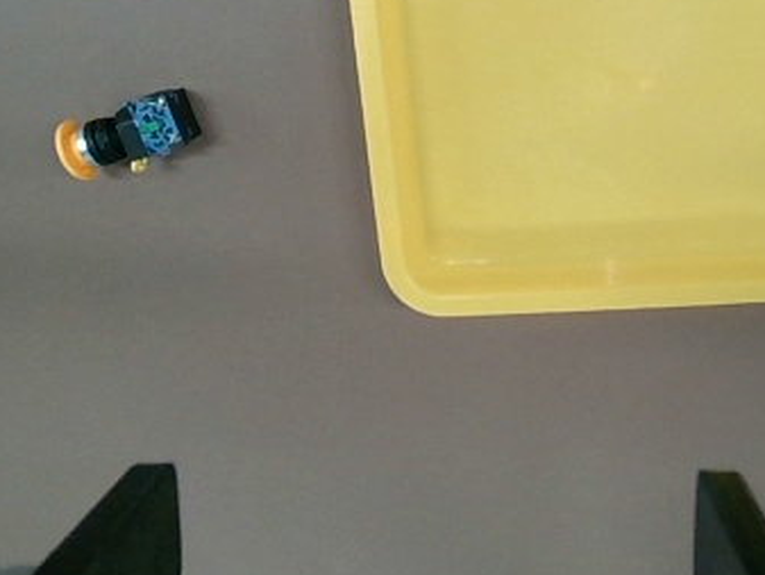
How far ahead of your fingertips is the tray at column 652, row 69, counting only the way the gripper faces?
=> About 37.2 cm
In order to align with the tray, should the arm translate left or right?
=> Right
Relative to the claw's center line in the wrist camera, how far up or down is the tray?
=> Up 7.7 cm
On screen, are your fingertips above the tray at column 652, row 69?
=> No
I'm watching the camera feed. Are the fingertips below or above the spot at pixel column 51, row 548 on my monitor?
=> Above
